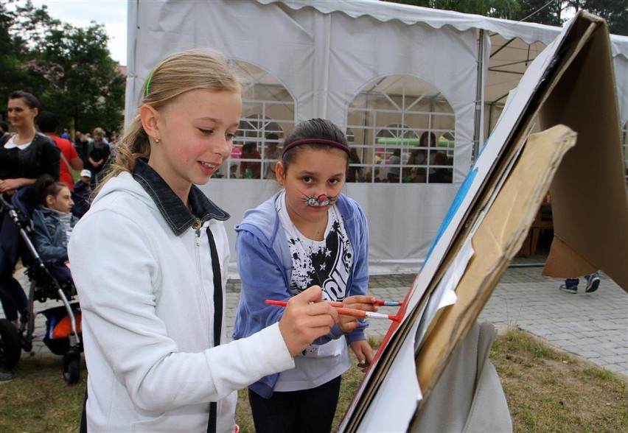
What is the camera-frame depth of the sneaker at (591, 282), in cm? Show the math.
Edge pixels: (592, 273), (592, 292)
Physical span across the view ~ 24.0 cm
Span in the image = 292 - 273 = 19 px
Focal length ~ 500 px
Depth = focal length * physical span / span in the image = 500 * 24.0 / 19 = 631.6 cm
